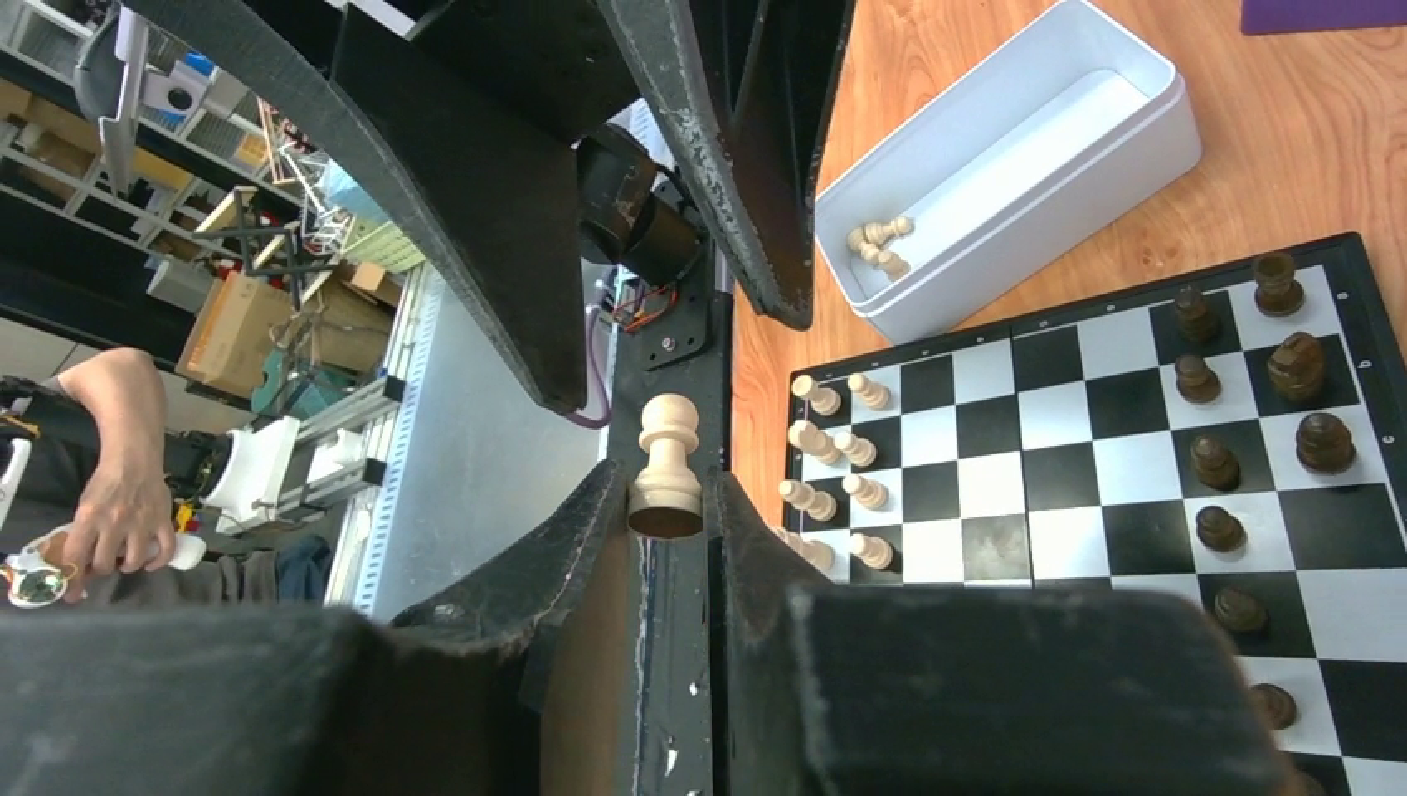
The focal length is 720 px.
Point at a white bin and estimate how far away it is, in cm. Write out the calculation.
Location: (1062, 90)
Edges: (948, 90), (1058, 254)
Size in pixels = √((1058 - 948)² + (254 - 90)²) = 197 px
True size ≈ 11.7 cm
Distance from the camera = focal length × true size / size in pixels = 720 × 11.7 / 197 = 42.8 cm
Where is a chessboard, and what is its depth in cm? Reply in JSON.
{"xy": [1032, 430], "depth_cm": 35.3}
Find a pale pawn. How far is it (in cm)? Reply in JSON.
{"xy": [856, 448], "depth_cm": 40.1}
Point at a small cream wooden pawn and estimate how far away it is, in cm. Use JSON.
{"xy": [808, 390], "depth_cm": 41.8}
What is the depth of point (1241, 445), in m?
0.294
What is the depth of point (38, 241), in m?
3.620
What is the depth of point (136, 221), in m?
3.969
